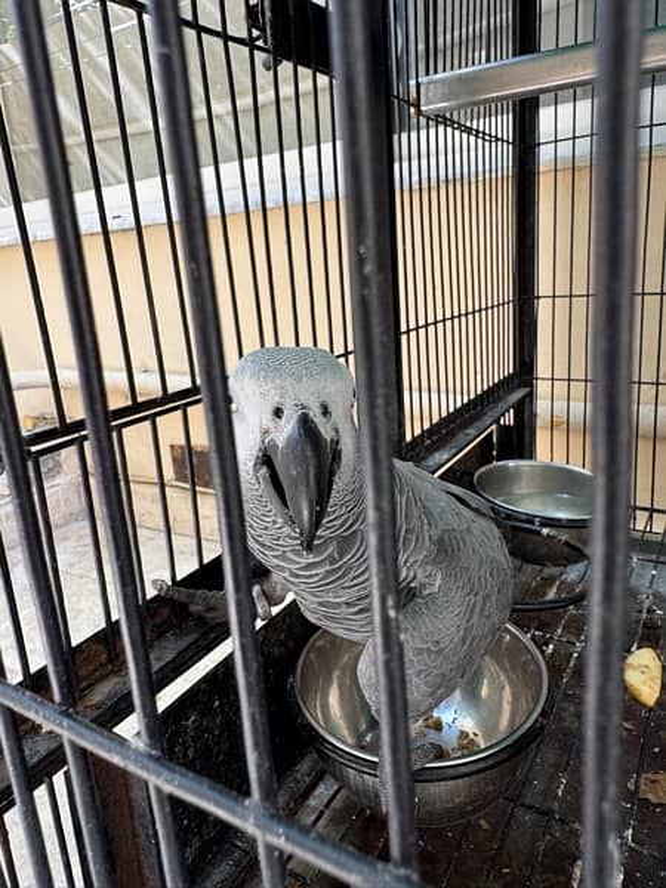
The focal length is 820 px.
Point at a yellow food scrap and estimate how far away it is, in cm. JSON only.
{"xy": [644, 675], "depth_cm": 44.4}
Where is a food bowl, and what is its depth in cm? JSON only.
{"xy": [462, 730], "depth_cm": 43.5}
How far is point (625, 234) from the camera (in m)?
0.144
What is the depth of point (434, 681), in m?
0.349
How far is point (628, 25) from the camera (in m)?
0.141
